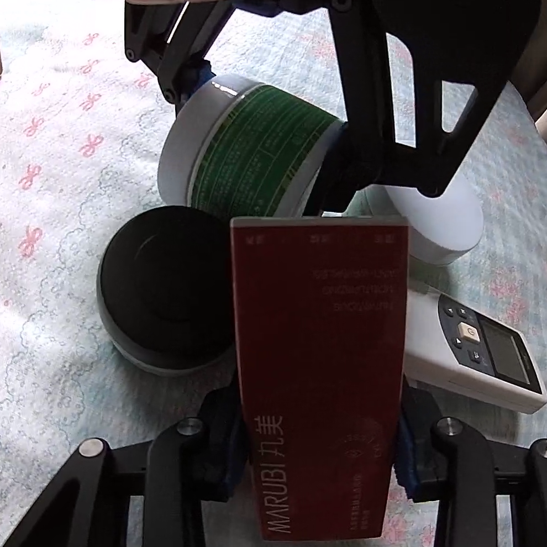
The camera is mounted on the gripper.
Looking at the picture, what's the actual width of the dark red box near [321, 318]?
About 4.0cm
